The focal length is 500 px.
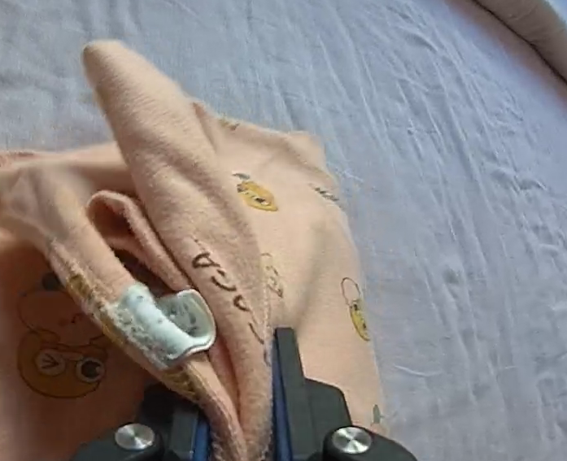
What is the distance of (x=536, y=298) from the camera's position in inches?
15.71

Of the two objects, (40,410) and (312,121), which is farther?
(312,121)

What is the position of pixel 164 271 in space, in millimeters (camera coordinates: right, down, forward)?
(-27, 9, 110)

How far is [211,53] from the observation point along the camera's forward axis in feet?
0.946

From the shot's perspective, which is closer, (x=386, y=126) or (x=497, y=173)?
(x=386, y=126)

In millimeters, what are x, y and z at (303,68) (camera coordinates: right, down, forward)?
(15, -113, 337)

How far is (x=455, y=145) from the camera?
0.414m

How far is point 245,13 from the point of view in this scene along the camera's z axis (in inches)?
12.78

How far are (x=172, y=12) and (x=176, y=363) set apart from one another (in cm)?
25.5

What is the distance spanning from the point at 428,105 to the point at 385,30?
8.3cm

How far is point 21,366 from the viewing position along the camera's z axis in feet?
0.448

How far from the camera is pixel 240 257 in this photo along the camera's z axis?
11.9cm

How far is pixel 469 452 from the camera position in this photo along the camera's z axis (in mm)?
276

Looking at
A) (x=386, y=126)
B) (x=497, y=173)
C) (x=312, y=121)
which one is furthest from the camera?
(x=497, y=173)

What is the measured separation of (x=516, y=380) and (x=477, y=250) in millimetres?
106

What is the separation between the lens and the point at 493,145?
0.459 meters

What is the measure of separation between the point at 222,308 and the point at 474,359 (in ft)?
0.857

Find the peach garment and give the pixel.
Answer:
(102,335)
